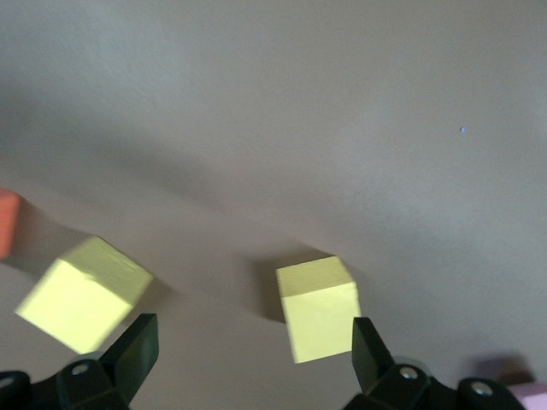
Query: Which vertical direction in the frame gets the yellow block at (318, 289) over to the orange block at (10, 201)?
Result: Up
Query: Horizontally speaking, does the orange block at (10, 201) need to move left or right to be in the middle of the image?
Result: Right
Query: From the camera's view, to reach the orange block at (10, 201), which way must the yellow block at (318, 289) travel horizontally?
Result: Left
